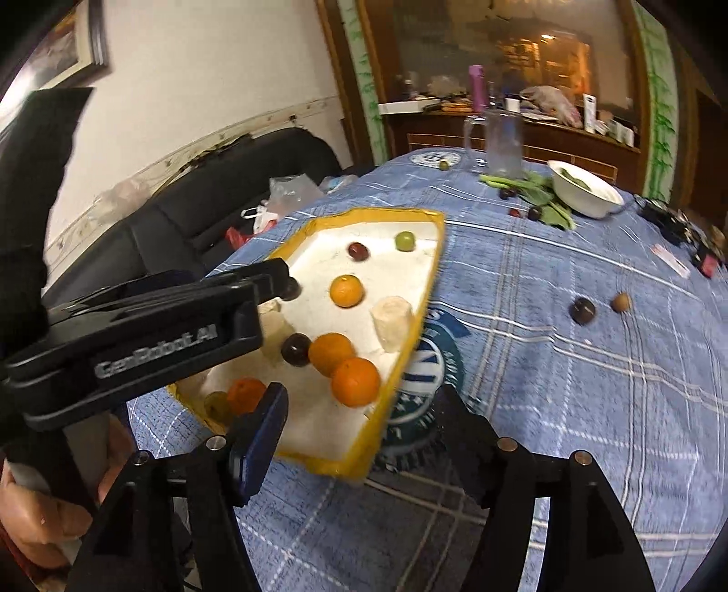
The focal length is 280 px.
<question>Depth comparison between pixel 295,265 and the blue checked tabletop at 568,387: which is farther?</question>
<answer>Pixel 295,265.</answer>
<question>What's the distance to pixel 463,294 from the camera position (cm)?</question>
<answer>~26 cm.</answer>
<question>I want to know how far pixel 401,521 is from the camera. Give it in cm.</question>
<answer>~13 cm.</answer>
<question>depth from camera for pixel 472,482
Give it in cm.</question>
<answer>~6 cm.</answer>
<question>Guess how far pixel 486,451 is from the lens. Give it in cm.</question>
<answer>~7 cm.</answer>
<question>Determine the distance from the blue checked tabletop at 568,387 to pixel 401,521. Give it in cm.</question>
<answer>~16 cm.</answer>
